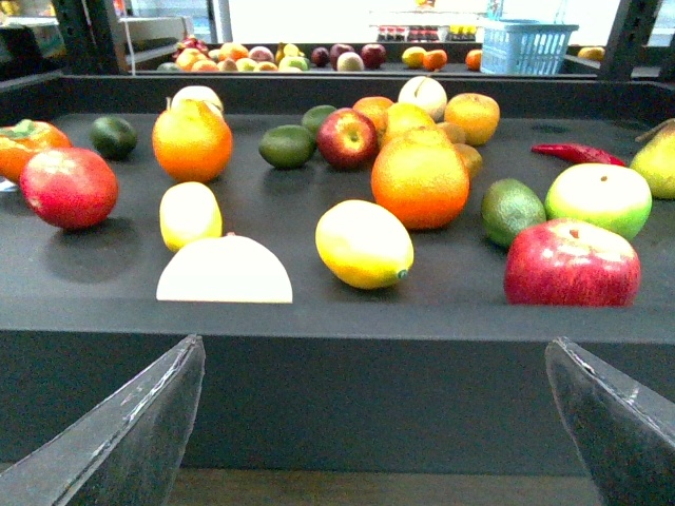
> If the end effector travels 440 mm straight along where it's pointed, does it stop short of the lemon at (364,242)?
No.
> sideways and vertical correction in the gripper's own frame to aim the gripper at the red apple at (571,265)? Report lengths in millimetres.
Right by 133 mm, down by 61 mm.
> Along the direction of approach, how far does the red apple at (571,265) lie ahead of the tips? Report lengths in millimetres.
About 142 mm.
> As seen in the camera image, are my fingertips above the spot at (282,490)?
Yes.
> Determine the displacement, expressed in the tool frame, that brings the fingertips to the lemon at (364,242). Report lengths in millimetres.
Right by 11 mm, down by 75 mm, forward by 197 mm.
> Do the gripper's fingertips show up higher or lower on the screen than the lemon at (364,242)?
Lower.
